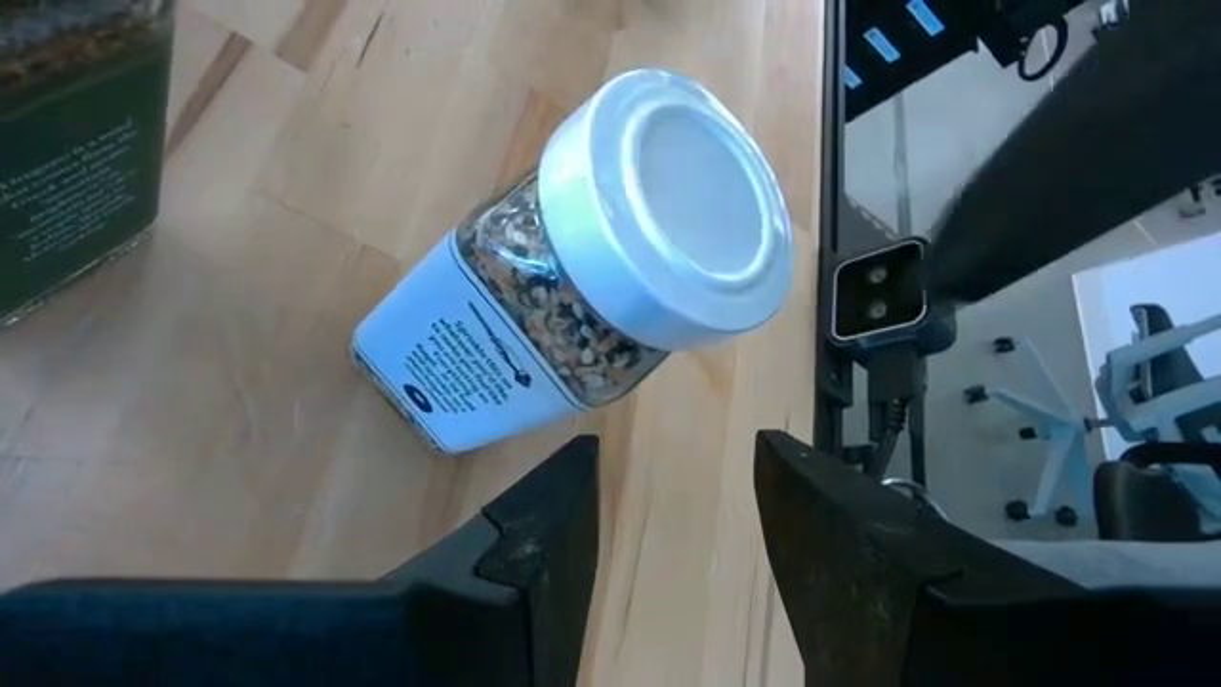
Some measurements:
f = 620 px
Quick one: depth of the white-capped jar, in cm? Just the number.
8
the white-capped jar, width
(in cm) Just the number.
4
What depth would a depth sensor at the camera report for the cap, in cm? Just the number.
9
